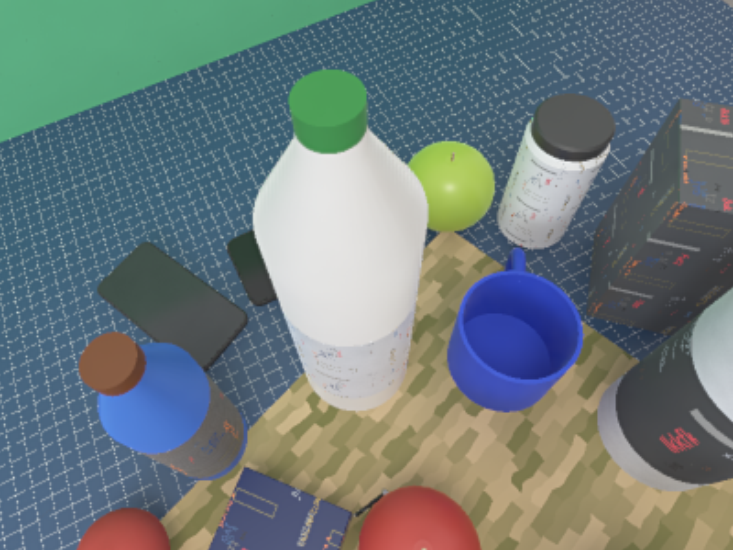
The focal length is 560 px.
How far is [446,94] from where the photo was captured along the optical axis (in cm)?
62.4

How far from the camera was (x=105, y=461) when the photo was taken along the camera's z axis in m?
0.452

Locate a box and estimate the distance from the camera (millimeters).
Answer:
(697, 215), 354 millimeters

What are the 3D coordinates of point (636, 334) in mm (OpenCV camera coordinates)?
(226, 48, 496)

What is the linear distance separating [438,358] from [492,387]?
73mm

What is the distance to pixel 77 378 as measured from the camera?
0.482m

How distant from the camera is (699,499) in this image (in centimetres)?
43.9

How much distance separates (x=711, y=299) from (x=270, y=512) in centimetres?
35.4

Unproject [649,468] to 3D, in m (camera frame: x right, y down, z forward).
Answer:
(0.194, 0.132, 0.414)

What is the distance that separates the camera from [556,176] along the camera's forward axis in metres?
0.432

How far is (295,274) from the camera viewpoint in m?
0.260

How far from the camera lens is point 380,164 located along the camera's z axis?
238 millimetres

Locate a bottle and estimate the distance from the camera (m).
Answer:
(164, 406), 0.310 m

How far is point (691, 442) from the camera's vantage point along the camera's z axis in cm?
35.2

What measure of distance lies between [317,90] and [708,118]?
294 millimetres
